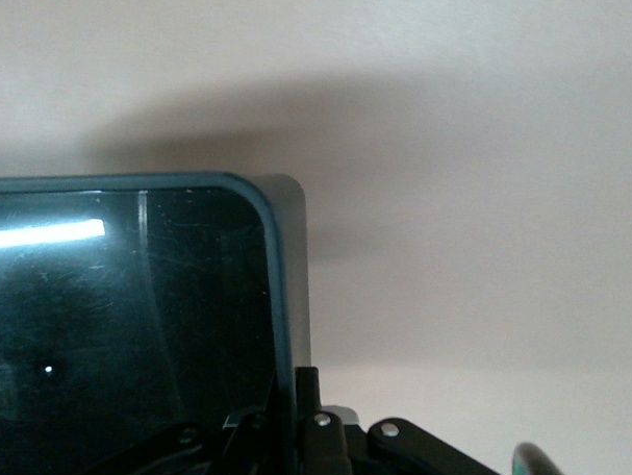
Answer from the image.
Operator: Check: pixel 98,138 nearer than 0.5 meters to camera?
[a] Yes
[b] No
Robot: [a] Yes
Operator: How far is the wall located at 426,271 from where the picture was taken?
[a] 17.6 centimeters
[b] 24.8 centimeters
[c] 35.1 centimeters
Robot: [c] 35.1 centimeters
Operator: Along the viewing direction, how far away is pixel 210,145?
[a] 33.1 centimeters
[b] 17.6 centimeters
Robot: [a] 33.1 centimeters
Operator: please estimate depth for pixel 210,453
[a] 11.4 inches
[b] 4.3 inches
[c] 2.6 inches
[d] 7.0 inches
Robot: [b] 4.3 inches
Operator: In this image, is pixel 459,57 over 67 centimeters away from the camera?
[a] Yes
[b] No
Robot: [b] No
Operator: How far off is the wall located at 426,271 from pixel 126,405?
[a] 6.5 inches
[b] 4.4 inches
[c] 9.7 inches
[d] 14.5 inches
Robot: [c] 9.7 inches
